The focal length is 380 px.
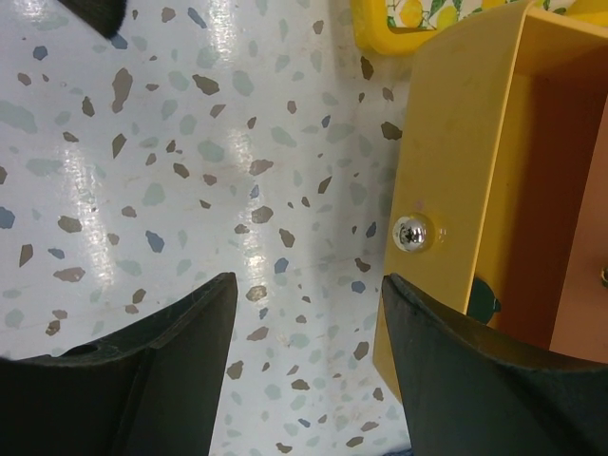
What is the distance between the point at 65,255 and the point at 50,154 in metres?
0.075

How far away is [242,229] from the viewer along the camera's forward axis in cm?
31.8

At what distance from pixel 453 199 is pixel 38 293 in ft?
0.991

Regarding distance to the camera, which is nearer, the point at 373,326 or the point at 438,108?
the point at 438,108

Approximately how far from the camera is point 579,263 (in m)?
0.189

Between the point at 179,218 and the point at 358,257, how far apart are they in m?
0.166

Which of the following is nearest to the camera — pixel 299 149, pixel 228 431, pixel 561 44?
pixel 561 44

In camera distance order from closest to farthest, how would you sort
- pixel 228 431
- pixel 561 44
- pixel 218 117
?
pixel 561 44 → pixel 218 117 → pixel 228 431

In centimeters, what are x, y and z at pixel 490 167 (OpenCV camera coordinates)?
(8.1, -3.0, 16.8)

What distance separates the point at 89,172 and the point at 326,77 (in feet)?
0.651

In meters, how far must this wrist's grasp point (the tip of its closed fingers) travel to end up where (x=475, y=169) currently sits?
0.096

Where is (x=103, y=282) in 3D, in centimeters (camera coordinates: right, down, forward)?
(-16.5, 3.9, 29.4)

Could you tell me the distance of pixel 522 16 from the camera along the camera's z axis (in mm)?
154

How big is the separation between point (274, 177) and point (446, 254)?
6.64 inches

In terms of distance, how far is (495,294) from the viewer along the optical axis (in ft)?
0.928

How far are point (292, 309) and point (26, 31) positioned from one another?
0.935 feet

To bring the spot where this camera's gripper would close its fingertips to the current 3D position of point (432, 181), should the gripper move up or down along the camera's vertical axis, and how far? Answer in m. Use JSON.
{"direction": "up", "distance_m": 0.046}

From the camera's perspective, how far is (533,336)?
28.4 cm

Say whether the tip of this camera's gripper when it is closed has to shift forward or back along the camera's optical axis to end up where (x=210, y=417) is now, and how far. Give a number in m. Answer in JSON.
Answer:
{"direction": "back", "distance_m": 0.038}

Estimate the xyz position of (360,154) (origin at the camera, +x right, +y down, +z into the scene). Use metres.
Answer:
(0.044, -0.071, 0.334)

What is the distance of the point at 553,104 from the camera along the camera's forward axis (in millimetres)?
254

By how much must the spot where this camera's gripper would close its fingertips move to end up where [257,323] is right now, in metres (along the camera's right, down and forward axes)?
(-0.048, 0.064, 0.193)

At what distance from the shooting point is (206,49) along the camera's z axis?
278 millimetres

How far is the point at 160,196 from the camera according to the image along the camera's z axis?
0.292 metres

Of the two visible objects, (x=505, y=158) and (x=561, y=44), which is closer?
(x=561, y=44)

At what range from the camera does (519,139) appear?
260mm

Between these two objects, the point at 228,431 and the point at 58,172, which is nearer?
the point at 58,172
